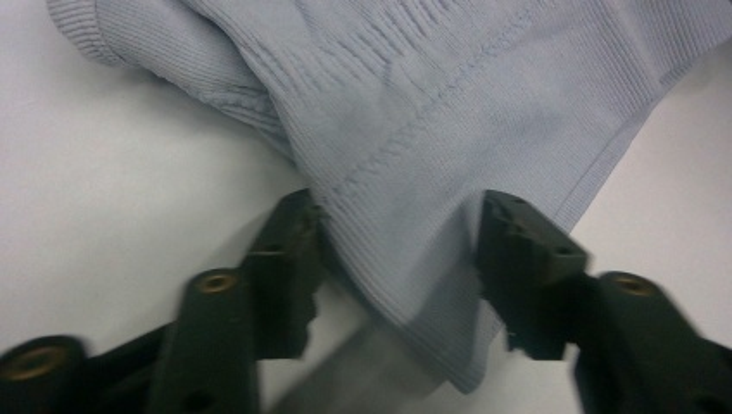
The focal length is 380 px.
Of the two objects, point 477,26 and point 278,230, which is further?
point 477,26

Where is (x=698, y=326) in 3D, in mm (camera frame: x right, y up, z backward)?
(106, -38, -119)

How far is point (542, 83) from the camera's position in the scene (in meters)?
0.125

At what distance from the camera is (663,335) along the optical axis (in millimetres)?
55

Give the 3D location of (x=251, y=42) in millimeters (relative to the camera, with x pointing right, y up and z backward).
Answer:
(-29, 41, -94)

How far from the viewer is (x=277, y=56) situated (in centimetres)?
9.5

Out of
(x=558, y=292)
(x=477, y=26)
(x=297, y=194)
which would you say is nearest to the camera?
(x=558, y=292)

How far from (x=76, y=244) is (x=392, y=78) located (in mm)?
98

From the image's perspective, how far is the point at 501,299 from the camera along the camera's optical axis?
8.2 cm

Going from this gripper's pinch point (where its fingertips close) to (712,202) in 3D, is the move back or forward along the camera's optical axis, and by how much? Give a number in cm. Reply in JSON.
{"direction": "forward", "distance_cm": 2.5}

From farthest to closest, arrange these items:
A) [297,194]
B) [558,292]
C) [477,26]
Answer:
[477,26]
[297,194]
[558,292]

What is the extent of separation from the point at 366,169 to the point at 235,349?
0.053 m

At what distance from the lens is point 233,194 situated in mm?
113

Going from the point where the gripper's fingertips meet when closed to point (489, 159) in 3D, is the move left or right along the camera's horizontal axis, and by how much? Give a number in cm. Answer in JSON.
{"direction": "right", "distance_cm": 2.6}

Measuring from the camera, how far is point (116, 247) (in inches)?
4.02

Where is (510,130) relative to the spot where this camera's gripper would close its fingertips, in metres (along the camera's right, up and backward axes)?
(0.036, 0.032, -0.005)

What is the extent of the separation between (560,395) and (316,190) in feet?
0.294

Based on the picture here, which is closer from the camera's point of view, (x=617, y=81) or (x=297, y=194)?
(x=297, y=194)

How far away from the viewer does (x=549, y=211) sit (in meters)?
0.109

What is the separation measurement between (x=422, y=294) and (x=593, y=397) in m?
0.039

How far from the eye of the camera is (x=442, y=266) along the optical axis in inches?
3.53

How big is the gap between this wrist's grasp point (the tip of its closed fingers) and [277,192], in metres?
0.039

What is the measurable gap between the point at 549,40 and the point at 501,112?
37 millimetres

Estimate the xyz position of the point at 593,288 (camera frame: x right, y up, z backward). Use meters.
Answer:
(0.040, -0.014, -0.065)

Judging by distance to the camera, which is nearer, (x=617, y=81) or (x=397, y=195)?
(x=397, y=195)

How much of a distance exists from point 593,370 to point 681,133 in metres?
0.136

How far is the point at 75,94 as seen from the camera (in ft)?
0.384
